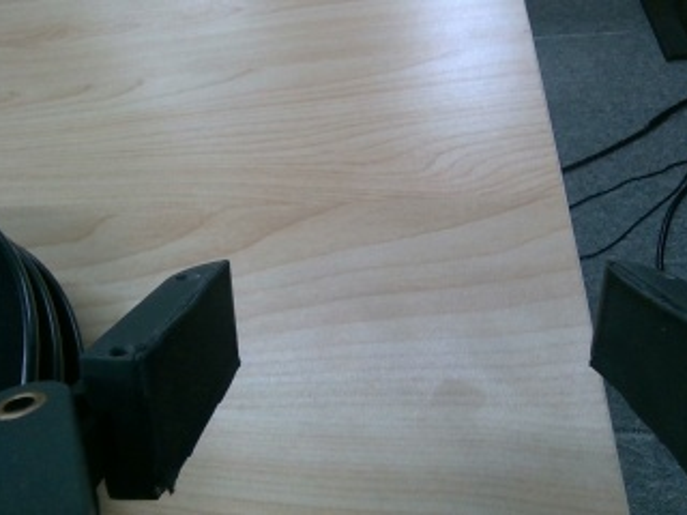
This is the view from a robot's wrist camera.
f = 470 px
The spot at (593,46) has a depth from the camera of 1175 mm.
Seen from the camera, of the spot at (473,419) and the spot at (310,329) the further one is the spot at (310,329).
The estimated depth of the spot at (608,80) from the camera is 1101 mm.
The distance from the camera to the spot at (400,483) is 138 mm.
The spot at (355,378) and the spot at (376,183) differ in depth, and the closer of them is the spot at (355,378).
